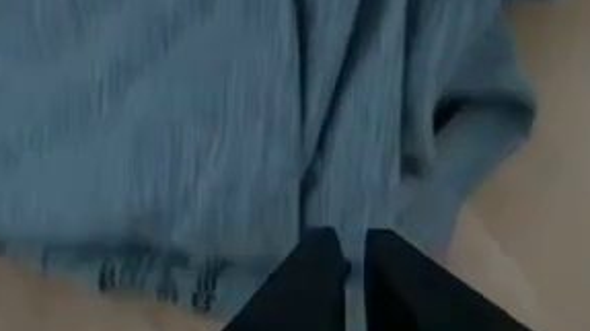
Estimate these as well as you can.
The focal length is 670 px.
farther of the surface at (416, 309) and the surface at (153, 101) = The surface at (153, 101)
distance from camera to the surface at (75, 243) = 16.9 centimetres
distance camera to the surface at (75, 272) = 18.7 centimetres
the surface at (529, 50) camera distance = 18.0 centimetres
